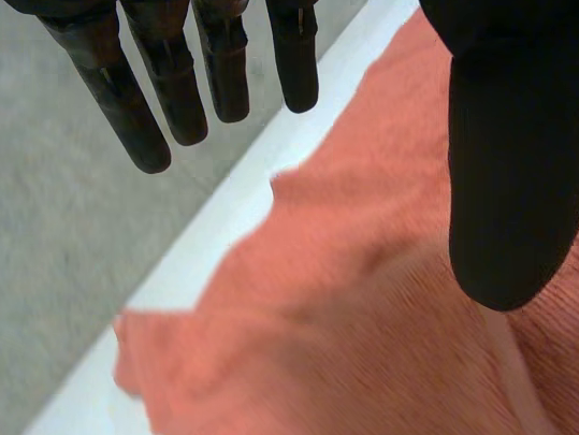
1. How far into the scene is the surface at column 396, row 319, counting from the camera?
16.5 cm
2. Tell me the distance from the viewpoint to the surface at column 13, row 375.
52.3 cm
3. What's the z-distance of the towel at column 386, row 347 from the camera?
16.4 cm
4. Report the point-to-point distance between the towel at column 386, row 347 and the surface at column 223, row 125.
58.4 cm
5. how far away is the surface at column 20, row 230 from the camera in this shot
53.7 cm
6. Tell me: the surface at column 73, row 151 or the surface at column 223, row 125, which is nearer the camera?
the surface at column 73, row 151
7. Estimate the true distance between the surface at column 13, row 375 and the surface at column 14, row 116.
32.5 cm
